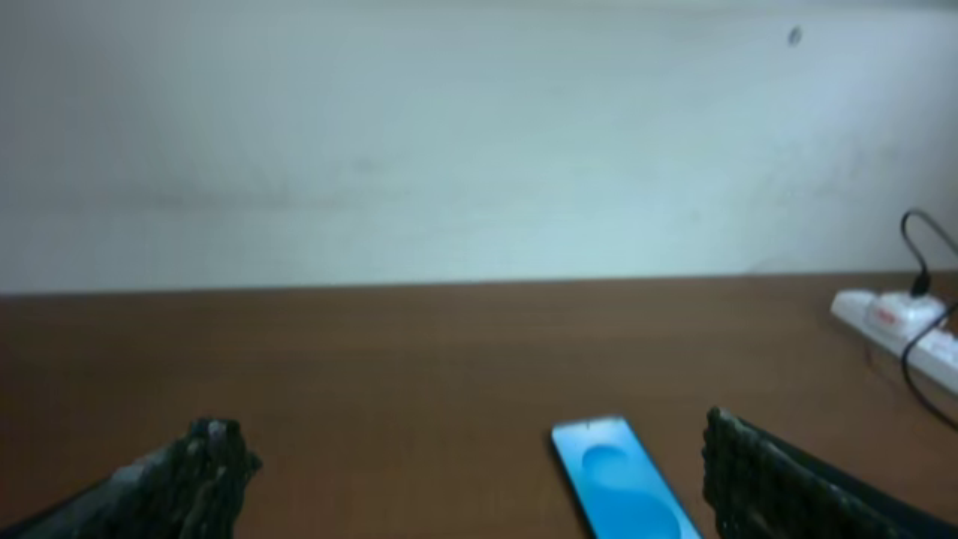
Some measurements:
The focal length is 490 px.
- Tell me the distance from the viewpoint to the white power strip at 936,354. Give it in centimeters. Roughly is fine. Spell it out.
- Fifty-three centimetres.
